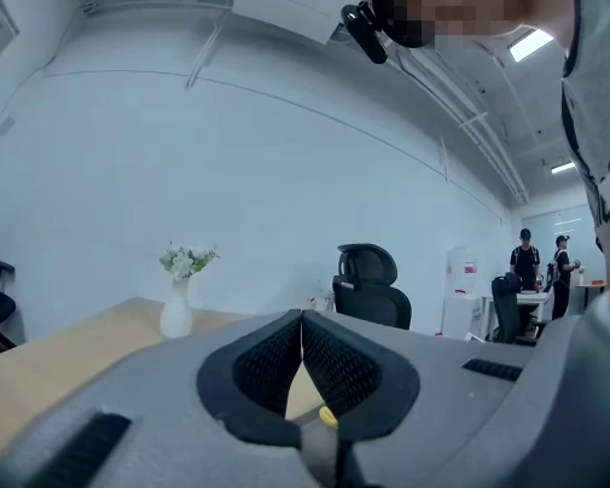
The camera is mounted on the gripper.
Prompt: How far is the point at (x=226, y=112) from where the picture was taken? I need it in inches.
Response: 35.6

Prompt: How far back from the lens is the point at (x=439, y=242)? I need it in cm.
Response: 157.7

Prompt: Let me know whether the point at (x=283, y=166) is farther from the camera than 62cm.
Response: yes

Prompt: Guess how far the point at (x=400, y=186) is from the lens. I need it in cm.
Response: 140.9

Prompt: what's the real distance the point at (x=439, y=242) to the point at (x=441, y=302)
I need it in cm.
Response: 59.1

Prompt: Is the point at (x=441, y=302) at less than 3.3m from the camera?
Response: yes

